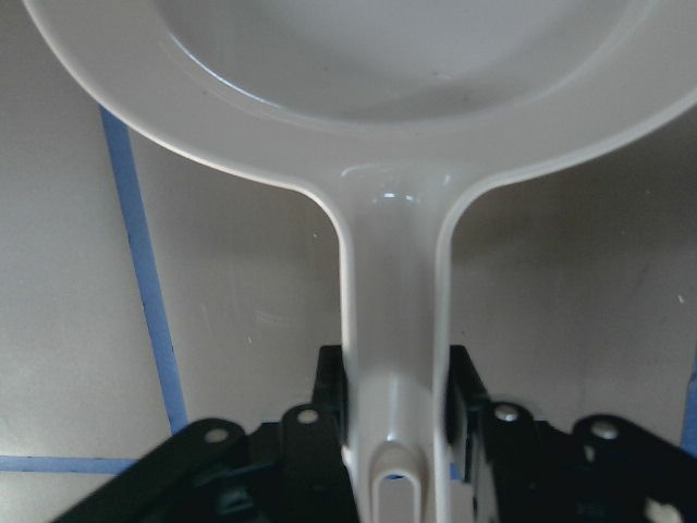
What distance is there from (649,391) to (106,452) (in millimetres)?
259

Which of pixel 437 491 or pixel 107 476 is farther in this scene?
pixel 107 476

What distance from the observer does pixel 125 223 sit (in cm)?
21.6

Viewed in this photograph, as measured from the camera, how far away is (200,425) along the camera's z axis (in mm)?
105

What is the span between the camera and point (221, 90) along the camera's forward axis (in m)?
0.18

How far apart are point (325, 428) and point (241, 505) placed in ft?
0.07

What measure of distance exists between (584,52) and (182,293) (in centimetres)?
18.3

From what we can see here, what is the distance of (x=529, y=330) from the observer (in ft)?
0.71

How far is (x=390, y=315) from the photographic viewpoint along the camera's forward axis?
150mm

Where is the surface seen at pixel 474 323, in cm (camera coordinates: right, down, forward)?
(5.0, 2.7, 21.7)

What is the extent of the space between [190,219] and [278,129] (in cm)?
6.6

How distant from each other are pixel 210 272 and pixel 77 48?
4.00 inches

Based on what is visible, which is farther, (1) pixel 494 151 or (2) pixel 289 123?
(2) pixel 289 123

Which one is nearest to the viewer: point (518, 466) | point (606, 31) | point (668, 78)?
point (518, 466)

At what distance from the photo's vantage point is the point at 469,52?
17.6 cm

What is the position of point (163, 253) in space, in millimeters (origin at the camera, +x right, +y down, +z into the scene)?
(-83, -3, 219)

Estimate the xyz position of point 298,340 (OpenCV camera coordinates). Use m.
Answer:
(-0.026, 0.036, 0.226)

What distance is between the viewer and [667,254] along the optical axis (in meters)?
0.20

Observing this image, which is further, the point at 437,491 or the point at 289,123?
the point at 289,123

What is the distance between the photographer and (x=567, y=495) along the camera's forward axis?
92 millimetres

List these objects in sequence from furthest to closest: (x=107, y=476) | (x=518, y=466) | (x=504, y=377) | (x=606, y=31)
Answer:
(x=107, y=476) > (x=504, y=377) > (x=606, y=31) > (x=518, y=466)

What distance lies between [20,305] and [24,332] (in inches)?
0.54

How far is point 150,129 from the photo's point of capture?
143 mm
